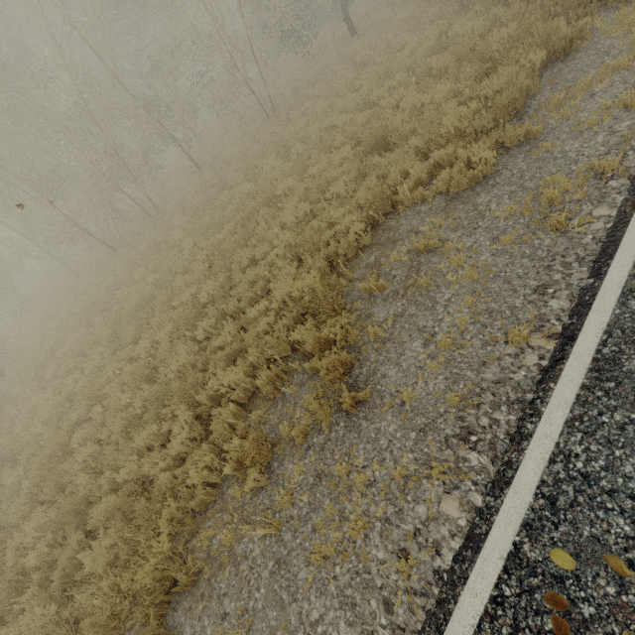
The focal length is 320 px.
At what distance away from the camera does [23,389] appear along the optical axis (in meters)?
12.4

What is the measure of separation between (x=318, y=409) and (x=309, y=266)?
356cm

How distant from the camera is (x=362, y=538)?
10.9 ft

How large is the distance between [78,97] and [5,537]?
1952cm

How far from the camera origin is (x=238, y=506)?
14.3 ft

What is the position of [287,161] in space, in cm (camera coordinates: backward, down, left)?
(-1154, -568, 110)

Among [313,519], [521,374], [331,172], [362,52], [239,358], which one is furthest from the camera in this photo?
[362,52]

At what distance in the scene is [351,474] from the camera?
148 inches

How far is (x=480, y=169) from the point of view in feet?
17.6

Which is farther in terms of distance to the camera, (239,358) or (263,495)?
(239,358)

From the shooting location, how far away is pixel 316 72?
1625 cm

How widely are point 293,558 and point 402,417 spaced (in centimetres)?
200

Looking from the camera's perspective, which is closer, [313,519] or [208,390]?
[313,519]

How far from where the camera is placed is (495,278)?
427 cm

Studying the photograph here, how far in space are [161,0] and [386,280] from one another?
85.3 feet

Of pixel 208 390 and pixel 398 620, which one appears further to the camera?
pixel 208 390

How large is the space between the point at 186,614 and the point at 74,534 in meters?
3.59

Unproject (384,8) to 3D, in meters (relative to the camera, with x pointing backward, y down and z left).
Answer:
(-17.67, -17.20, -3.73)

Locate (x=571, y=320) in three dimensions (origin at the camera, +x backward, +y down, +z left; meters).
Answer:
(-3.38, 0.04, -2.71)

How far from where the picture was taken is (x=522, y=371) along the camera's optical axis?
3400mm

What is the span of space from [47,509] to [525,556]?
29.9 feet

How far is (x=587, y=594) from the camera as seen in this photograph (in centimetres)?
221

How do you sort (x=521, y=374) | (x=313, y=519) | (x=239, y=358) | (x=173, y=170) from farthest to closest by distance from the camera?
(x=173, y=170), (x=239, y=358), (x=313, y=519), (x=521, y=374)
